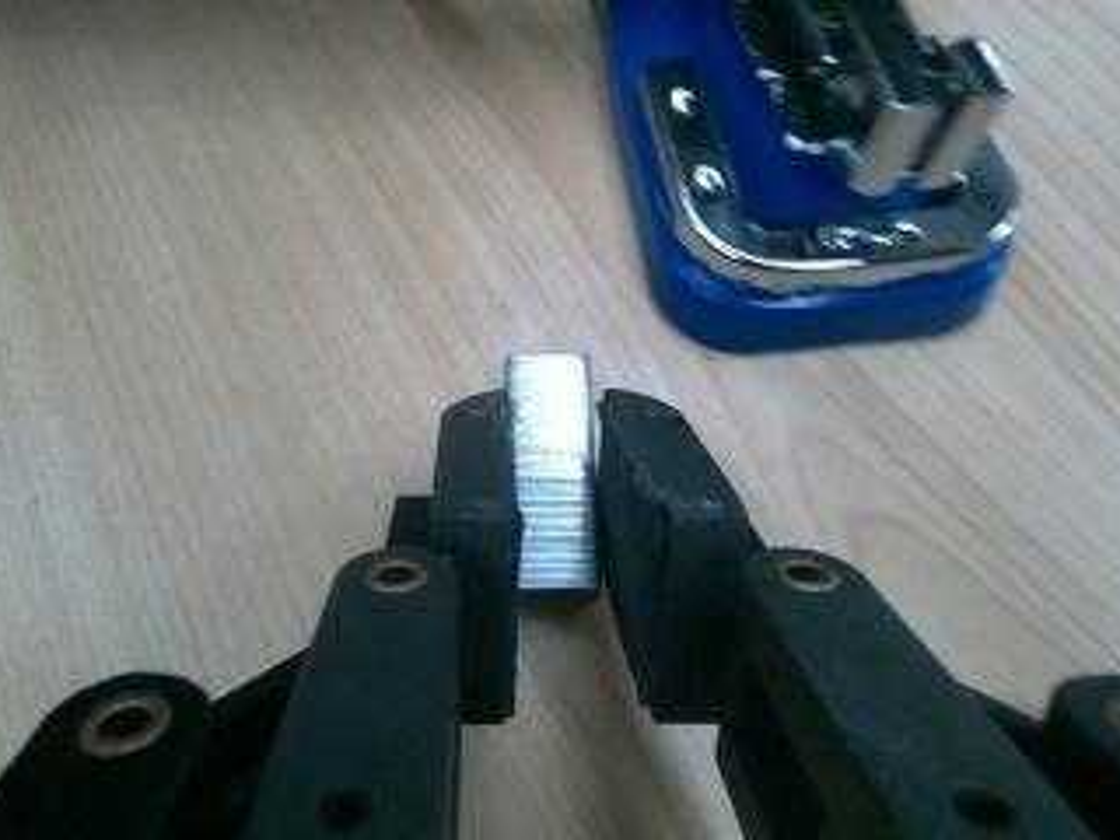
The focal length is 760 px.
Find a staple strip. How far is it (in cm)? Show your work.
Pixel: (551, 463)
Edges: (548, 354), (553, 588)
Size in the image = sqrt((553 - 548)^2 + (588 - 354)^2) = 234 px
Actual size ≈ 3.1 cm
Distance = focal length * actual size / size in the image = 760 * 3.1 / 234 = 10.1 cm
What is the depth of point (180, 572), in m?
0.112
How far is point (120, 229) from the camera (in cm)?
14.0
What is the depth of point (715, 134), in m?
0.126
